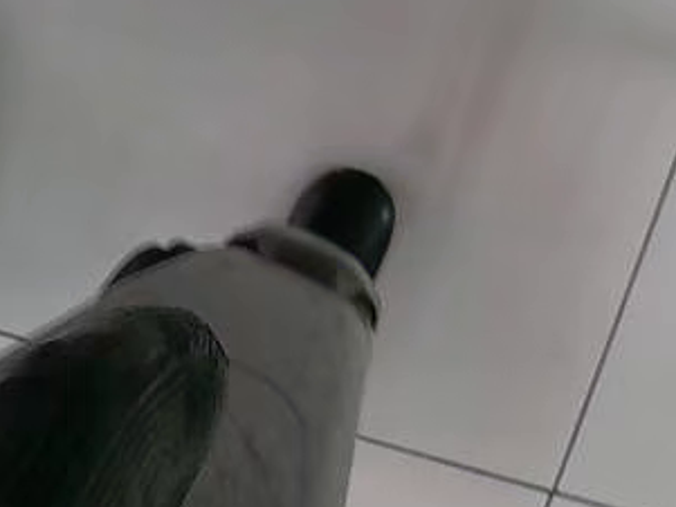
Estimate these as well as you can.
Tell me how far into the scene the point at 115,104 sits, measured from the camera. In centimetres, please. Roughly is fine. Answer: About 59 centimetres.
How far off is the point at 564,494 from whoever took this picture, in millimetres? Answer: About 643 millimetres.
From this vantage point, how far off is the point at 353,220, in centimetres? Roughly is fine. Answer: About 57 centimetres.
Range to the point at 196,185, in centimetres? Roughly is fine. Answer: About 59 centimetres.
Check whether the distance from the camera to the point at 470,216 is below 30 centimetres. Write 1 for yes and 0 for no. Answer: 0
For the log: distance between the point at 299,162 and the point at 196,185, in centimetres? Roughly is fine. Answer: About 7 centimetres.
